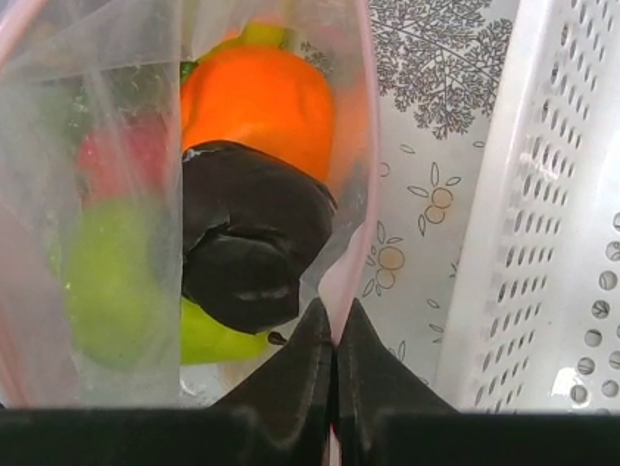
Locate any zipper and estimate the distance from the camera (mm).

I can't see the zipper here.

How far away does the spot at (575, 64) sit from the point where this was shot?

The spot at (575, 64) sits 185 millimetres from the camera.

